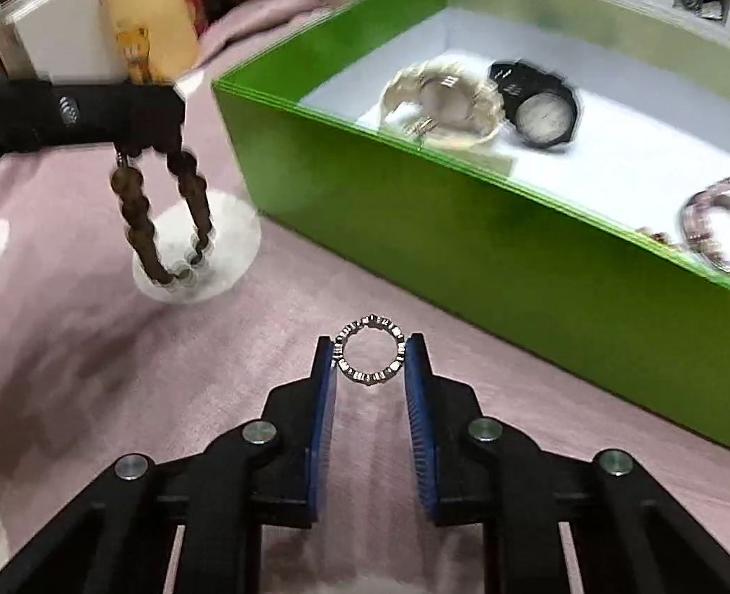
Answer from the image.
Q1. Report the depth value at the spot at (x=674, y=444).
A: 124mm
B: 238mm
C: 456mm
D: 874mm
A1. A: 124mm

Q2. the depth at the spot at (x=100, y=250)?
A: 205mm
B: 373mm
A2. A: 205mm

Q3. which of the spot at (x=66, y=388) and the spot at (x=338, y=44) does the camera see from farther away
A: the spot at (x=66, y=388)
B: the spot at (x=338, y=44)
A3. B: the spot at (x=338, y=44)

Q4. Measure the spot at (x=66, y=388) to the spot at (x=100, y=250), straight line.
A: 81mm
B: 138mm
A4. A: 81mm

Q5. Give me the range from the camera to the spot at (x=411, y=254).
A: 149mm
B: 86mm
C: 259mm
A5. A: 149mm

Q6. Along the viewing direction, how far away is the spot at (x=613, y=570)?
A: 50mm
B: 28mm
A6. A: 50mm

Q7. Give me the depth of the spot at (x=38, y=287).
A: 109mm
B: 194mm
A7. B: 194mm

